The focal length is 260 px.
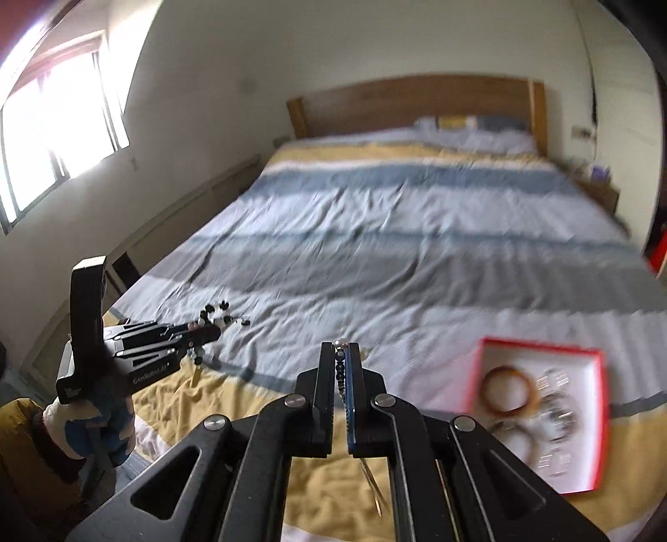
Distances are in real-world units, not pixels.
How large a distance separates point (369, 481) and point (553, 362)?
302 millimetres

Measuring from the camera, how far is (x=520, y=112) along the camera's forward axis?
1059 mm

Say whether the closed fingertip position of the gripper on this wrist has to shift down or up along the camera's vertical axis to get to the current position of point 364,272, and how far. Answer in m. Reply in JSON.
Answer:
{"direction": "up", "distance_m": 0.060}

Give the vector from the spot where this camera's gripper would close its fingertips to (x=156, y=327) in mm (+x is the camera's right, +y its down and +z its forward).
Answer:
(-184, 7, 79)

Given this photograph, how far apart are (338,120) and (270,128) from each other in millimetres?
644

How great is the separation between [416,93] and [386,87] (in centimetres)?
20.5

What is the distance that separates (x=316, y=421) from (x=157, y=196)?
1736 millimetres

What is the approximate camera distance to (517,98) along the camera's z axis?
100.9cm

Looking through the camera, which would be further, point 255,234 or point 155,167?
point 155,167

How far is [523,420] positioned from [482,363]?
0.345ft

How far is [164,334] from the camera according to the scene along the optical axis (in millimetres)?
205

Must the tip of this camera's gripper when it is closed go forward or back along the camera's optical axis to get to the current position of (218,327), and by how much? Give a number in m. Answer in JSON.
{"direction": "forward", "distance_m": 0.104}

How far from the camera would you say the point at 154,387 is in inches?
15.32

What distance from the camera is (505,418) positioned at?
243 mm

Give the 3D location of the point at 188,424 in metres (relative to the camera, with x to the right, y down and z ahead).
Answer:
(-0.244, 0.226, 0.320)

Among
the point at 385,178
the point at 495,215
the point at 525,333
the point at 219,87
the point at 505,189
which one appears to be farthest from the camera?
the point at 219,87

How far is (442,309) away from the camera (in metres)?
0.409

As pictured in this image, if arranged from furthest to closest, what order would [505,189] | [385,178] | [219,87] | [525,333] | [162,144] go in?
[219,87] → [162,144] → [385,178] → [505,189] → [525,333]

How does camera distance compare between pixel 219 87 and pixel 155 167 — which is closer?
pixel 155 167

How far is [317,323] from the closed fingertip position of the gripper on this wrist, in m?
0.324

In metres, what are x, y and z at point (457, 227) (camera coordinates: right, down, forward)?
(0.300, -0.145, 0.595)

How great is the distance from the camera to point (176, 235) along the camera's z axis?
143.2 cm

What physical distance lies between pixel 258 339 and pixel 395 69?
5.891 feet

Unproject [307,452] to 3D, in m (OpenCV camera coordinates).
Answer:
(-0.009, 0.050, 0.065)

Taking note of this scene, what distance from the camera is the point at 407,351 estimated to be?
367 millimetres

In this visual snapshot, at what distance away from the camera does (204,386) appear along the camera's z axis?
0.377 meters
